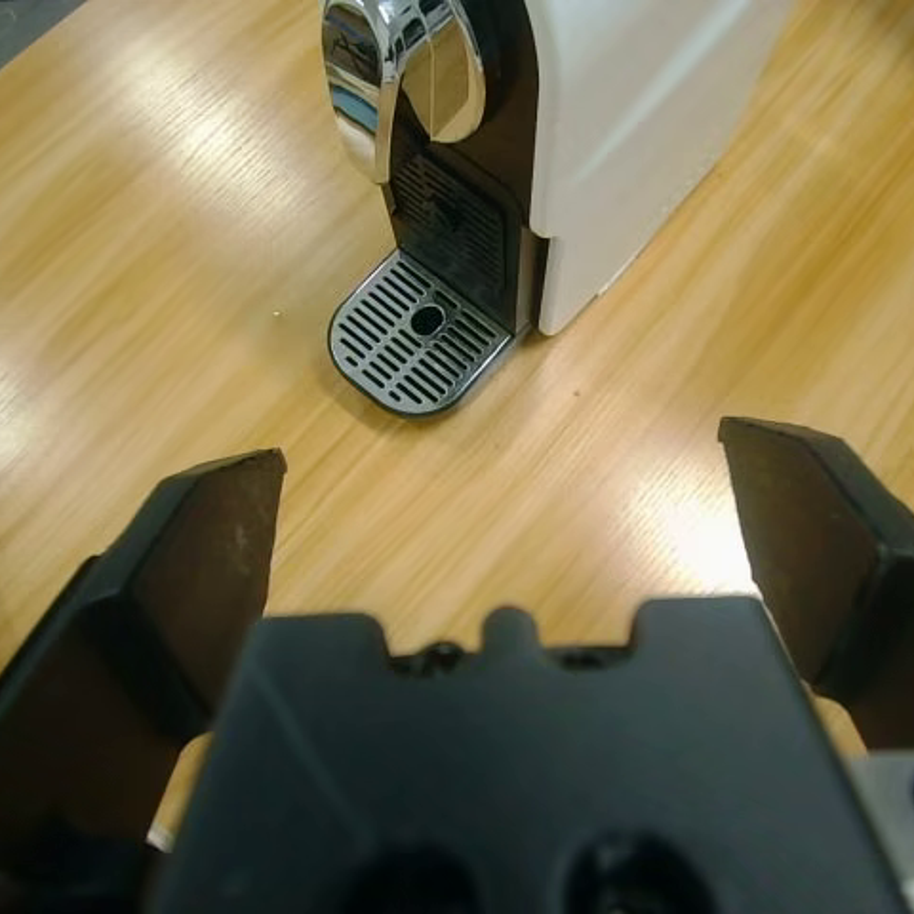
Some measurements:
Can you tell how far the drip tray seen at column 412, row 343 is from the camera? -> 0.304 m
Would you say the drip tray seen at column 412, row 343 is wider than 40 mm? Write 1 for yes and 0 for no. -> 1
